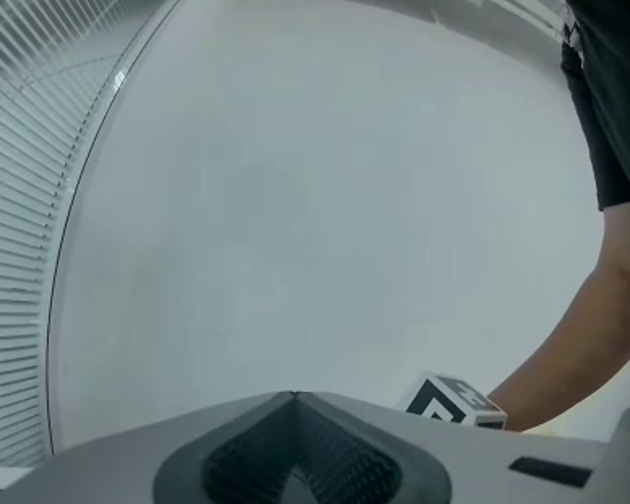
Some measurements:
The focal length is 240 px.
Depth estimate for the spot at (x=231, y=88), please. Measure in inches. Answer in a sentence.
The spot at (x=231, y=88) sits about 31.0 in away.
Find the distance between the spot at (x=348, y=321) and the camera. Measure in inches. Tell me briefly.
Roughly 27.5 in.
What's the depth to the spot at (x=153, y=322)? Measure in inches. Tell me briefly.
24.0 in, roughly.
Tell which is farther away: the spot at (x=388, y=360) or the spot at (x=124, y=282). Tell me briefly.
The spot at (x=388, y=360), by depth.
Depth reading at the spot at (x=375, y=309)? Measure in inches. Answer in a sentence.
Its depth is about 28.1 in.
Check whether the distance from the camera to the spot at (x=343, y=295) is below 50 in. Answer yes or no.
yes
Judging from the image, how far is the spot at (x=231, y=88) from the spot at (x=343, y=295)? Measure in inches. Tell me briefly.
Just about 32.6 in.
